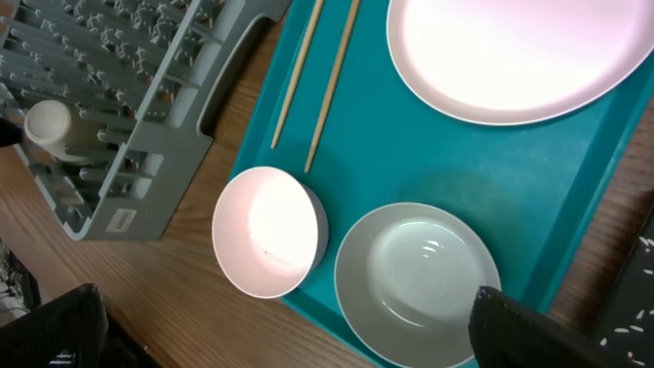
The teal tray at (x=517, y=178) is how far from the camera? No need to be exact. 11 in
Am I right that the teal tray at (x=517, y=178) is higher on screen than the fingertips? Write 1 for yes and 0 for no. 1
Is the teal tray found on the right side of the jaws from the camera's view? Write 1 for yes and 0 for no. 1
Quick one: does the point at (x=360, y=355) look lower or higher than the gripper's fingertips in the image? lower
